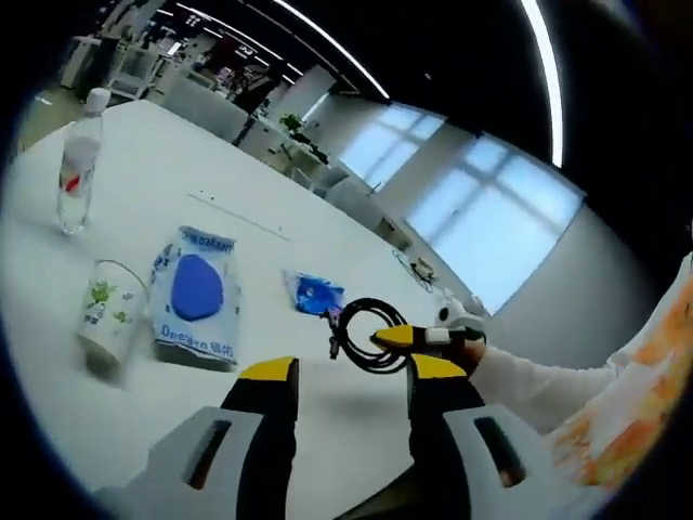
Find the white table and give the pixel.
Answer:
(130, 195)

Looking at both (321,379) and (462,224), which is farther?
(462,224)

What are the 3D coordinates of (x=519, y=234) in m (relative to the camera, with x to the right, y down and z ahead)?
(1.769, -0.251, 1.959)

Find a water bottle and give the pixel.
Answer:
[78, 163]

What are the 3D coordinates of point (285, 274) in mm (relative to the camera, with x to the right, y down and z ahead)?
(-137, 33, 451)

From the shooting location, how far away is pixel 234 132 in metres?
0.897

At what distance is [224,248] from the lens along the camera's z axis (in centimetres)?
33.2

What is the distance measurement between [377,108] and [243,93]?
329.4 cm

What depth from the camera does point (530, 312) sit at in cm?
168.4

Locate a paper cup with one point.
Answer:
(110, 317)

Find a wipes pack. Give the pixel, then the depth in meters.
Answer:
[196, 297], 0.236 meters

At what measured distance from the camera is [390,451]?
257 millimetres

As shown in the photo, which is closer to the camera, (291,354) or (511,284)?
(291,354)

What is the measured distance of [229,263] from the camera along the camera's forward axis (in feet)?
1.071

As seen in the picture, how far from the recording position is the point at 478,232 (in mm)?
2285

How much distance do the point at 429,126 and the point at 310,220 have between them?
339.1 cm

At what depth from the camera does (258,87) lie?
178.6 cm

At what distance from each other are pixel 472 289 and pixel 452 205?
106.9 centimetres

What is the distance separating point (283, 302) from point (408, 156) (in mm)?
3458

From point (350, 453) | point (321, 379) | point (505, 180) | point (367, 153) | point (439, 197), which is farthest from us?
point (367, 153)

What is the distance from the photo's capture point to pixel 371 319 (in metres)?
0.579

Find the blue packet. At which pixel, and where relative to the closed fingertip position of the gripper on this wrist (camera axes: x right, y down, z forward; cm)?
[315,294], offset (-7.3, 2.2, 33.1)

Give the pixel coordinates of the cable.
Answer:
(363, 334)
